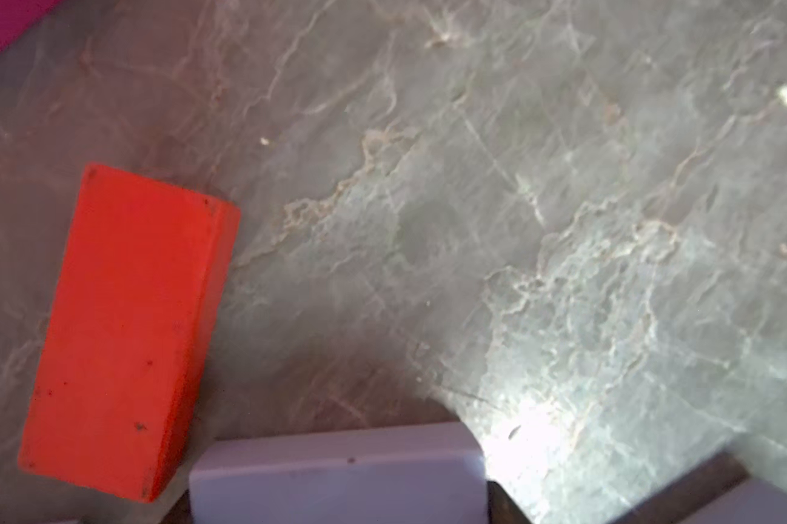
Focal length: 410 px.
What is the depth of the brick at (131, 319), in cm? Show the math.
Actual size ≈ 6.0 cm
Endpoints: (91, 487), (165, 183)
Size in pixels = √((165 - 91)² + (487 - 183)²) = 313 px
Distance = focal length × actual size / size in pixels = 410 × 6.0 / 313 = 7.9 cm
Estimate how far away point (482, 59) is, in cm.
9.4
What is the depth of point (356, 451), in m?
0.086
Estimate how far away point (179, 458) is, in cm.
9.5
